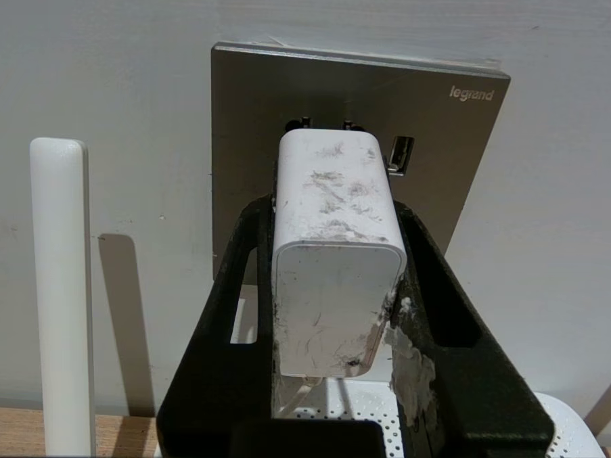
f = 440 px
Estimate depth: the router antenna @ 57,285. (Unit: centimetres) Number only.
11.8
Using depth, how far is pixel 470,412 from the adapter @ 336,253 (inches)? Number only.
1.7
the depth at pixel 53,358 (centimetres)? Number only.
12.3
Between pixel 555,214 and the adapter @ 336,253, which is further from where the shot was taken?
pixel 555,214
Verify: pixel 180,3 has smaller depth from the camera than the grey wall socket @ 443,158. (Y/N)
Y.
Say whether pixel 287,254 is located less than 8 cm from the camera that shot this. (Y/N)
N.
